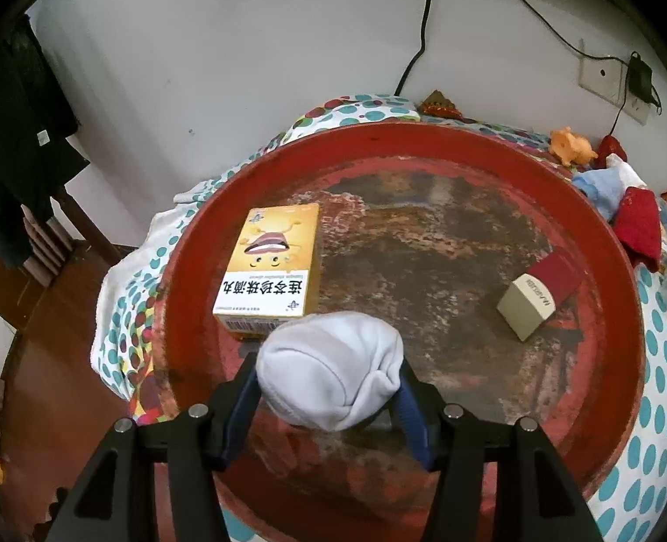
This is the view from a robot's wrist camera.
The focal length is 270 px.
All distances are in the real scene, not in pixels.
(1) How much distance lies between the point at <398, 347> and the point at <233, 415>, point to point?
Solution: 7.0 centimeters
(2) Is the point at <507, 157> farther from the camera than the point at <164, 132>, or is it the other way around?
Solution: the point at <164, 132>
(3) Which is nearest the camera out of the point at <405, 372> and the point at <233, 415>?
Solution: the point at <233, 415>
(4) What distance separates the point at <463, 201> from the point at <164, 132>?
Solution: 66.4 centimeters
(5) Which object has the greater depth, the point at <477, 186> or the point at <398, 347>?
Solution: the point at <477, 186>
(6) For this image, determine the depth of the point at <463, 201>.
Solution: 20.6 centimeters
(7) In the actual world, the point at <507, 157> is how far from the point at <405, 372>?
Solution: 22.6 centimeters
